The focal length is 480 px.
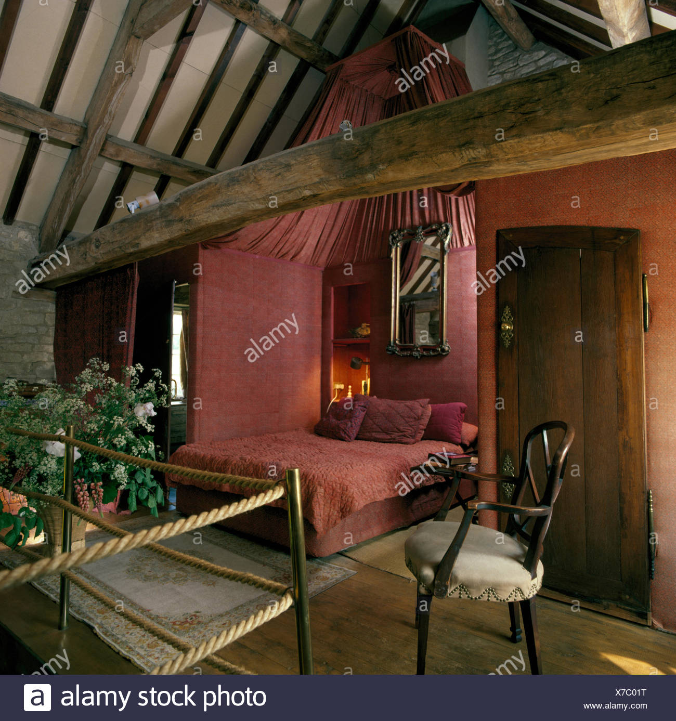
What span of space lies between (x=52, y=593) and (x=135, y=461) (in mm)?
1723

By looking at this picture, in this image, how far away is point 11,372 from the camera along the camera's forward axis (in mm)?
4961

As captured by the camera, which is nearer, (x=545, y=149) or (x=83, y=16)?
(x=545, y=149)

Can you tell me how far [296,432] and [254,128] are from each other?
3.24 m

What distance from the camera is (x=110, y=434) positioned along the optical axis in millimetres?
2359

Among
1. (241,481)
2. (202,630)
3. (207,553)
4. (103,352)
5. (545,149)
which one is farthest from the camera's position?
(103,352)

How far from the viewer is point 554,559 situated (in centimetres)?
249

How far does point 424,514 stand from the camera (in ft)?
12.4

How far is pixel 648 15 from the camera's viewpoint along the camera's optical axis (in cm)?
316

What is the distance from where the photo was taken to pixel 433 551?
1804mm

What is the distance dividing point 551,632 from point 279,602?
167cm

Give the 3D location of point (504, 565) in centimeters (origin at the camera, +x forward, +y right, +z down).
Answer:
(169, 59, 73)

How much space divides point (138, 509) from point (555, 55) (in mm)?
5686

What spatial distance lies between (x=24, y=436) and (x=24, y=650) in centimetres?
89

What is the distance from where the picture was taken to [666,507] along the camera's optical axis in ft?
7.37

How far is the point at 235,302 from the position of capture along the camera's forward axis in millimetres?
4641

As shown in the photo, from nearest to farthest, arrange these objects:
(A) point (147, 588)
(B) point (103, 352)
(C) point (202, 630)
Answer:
1. (C) point (202, 630)
2. (A) point (147, 588)
3. (B) point (103, 352)

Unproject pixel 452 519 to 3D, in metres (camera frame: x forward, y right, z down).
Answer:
(3.94, 0.95, 1.32)

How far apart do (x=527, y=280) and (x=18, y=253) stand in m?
4.94

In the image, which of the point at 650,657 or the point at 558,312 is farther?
the point at 558,312

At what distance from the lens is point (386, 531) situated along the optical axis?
3.41 m

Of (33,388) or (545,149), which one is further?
(33,388)

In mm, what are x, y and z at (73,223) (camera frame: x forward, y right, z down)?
(5074, -2827, -1459)
